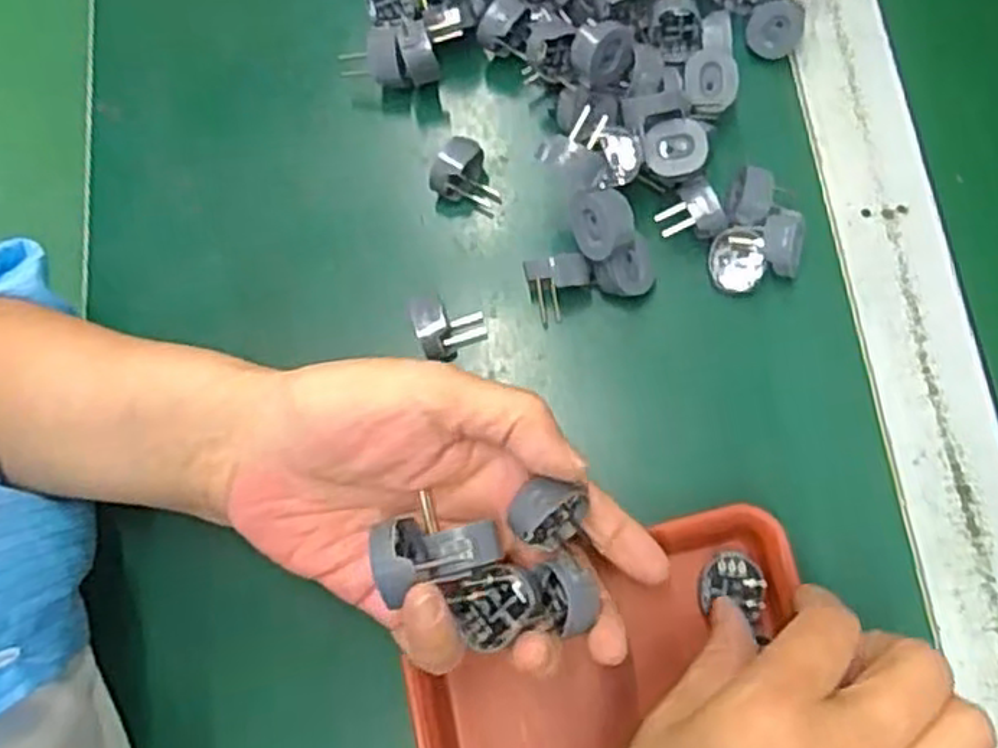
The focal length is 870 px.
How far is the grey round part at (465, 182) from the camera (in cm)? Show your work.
Edges: (474, 139), (474, 210)
Real size ≈ 3.3 cm
Apparent size = 210 − 139 = 71 px
Depth = focal length × real size / apparent size = 870 × 3.3 / 71 = 40.4 cm
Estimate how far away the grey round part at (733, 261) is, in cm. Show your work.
Edges: (736, 226), (736, 295)
Real size ≈ 3.1 cm
Apparent size = 295 − 226 = 69 px
Depth = focal length × real size / apparent size = 870 × 3.1 / 69 = 39.1 cm
